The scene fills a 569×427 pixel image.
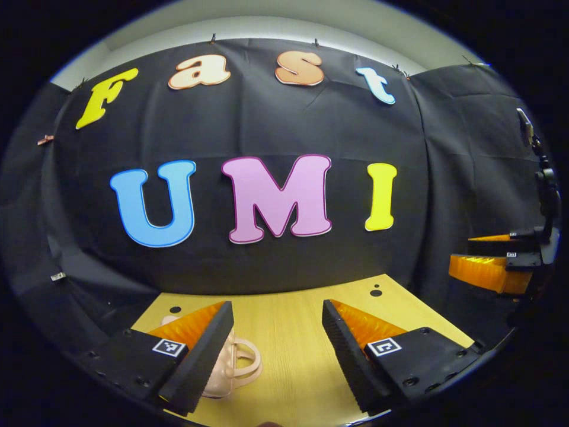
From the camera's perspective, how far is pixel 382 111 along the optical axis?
640mm

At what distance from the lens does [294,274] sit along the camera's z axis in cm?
70.9

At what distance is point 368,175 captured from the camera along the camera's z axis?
67.3cm

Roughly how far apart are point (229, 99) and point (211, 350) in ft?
2.315

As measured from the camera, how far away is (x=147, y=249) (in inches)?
22.68

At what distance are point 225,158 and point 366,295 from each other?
0.793m

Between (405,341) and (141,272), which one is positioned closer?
(405,341)

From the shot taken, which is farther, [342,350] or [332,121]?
[332,121]

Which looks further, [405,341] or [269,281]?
[269,281]

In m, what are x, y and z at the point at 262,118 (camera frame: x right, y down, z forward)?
(-0.073, -0.359, 0.564)

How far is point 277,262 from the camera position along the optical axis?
0.683 m

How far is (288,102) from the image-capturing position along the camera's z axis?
1.865 feet

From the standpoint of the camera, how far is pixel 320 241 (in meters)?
0.689

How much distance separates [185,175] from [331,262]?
0.640m

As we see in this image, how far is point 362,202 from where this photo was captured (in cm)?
68.7

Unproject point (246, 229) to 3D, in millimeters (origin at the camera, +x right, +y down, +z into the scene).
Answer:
(-125, 60, 618)

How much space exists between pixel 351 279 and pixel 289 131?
0.715 m
